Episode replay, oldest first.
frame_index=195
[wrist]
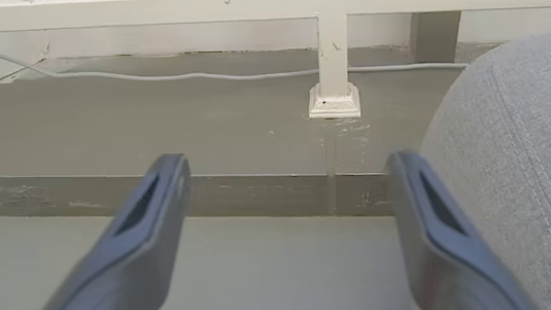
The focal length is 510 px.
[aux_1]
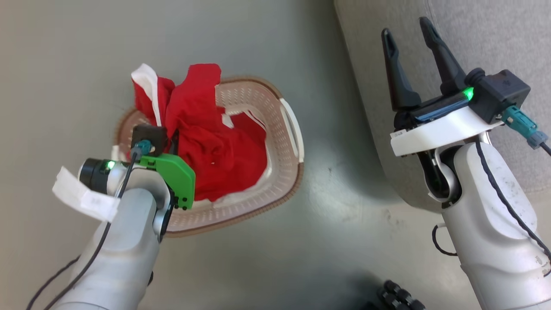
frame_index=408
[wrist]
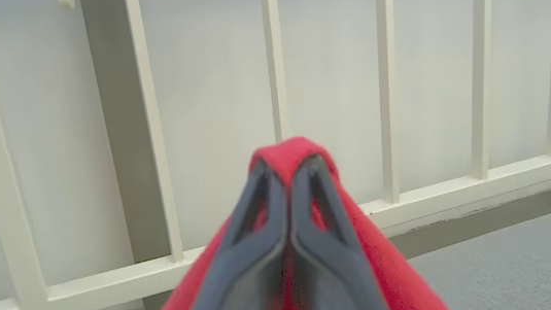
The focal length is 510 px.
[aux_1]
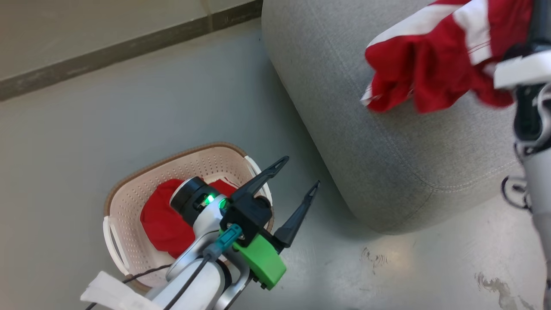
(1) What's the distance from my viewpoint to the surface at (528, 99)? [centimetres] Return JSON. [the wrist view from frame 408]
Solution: {"value_cm": 102.6}
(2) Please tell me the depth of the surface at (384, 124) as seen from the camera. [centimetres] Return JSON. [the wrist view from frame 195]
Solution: {"value_cm": 67.0}
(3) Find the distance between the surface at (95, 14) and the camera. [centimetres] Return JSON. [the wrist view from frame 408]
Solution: {"value_cm": 76.8}
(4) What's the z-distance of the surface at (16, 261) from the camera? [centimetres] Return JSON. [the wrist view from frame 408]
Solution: {"value_cm": 66.8}
